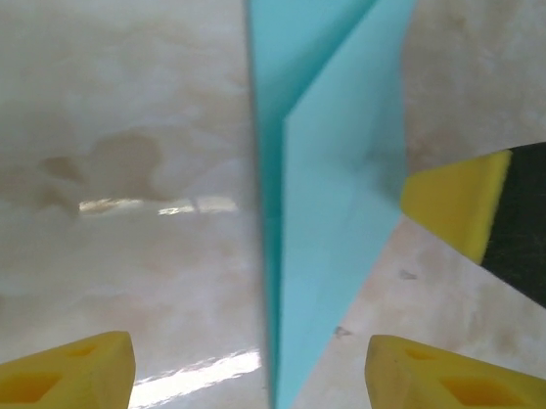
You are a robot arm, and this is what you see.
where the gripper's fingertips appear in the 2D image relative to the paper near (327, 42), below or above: below
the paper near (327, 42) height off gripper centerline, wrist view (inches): 2.5 up
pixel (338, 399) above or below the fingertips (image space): below
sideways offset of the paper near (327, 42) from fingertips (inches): 1.4 right
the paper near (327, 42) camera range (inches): 7.0
